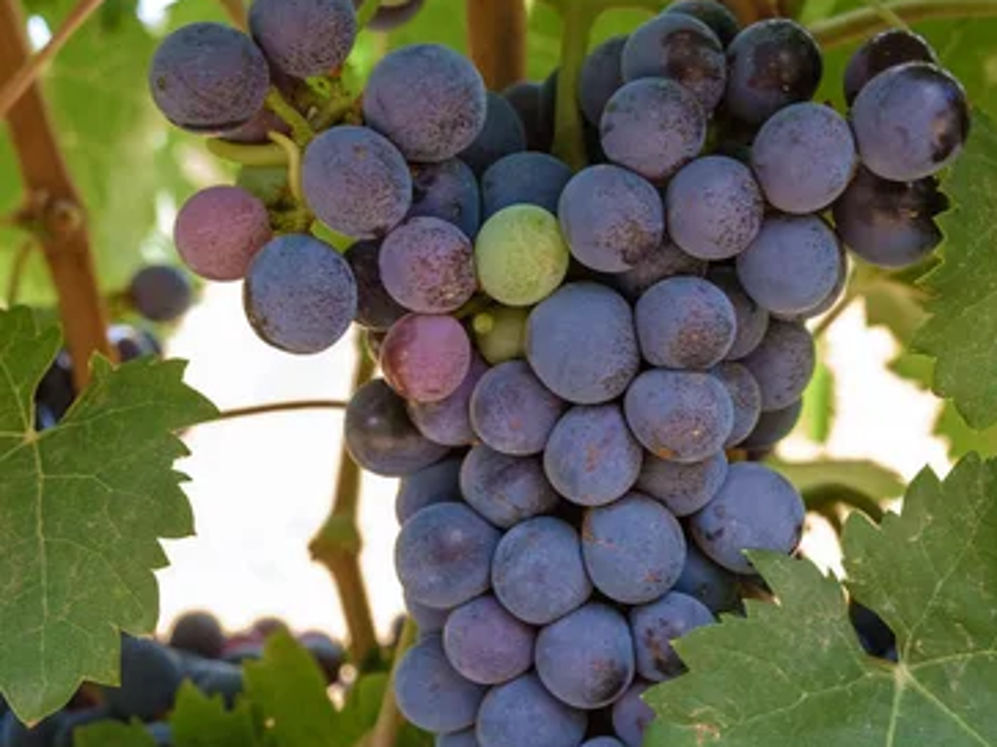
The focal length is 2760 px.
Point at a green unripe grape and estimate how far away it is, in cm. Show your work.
Pixel: (520, 256)
Opposite edges: (512, 303), (531, 207)
Size in pixels = √((531 − 512)² + (303 − 207)²) = 98 px
Actual size ≈ 1.4 cm
Depth = focal length × actual size / size in pixels = 2760 × 1.4 / 98 = 39.4 cm
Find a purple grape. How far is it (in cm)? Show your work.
Pixel: (207, 78)
Opposite edges: (149, 70), (270, 86)
Size in pixels = √((270 − 149)² + (86 − 70)²) = 122 px
Actual size ≈ 1.7 cm
Depth = focal length × actual size / size in pixels = 2760 × 1.7 / 122 = 38.5 cm
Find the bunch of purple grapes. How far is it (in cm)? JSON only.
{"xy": [572, 413], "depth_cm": 39.5}
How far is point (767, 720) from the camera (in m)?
0.395
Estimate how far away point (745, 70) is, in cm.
40.1
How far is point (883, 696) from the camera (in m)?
0.404
